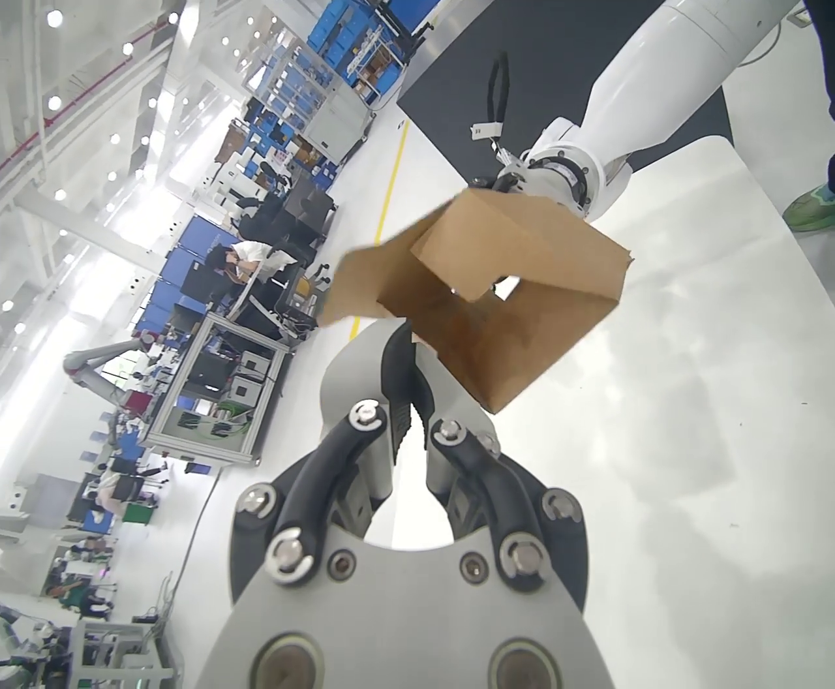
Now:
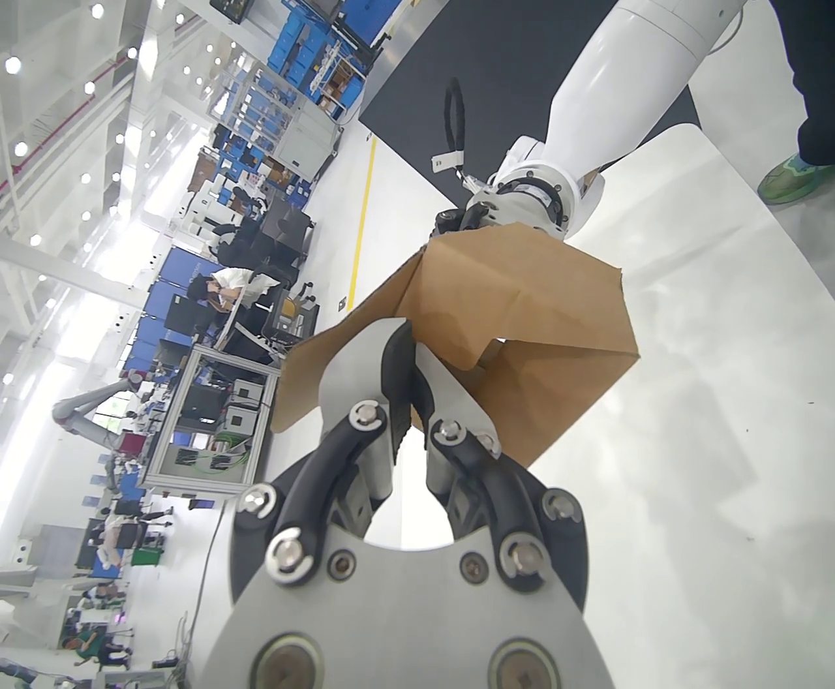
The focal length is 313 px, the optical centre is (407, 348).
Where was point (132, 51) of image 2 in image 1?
[173, 16]
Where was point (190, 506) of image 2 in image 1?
[187, 469]
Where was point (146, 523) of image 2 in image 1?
[142, 479]
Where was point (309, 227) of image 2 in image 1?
[331, 209]
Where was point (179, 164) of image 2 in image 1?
[208, 133]
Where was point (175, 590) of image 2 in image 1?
[162, 550]
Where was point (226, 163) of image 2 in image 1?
[255, 137]
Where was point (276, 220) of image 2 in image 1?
[299, 199]
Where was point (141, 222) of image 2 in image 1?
[165, 188]
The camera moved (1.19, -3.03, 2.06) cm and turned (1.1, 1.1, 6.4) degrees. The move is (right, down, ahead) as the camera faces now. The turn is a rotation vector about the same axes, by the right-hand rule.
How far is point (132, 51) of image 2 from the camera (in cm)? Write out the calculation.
In image 1: (173, 16)
Lens distortion: too large to triangulate
Depth ≈ 514.5 cm
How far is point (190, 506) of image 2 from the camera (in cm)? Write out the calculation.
In image 1: (187, 469)
Lens distortion: too large to triangulate
Depth ≈ 359.0 cm
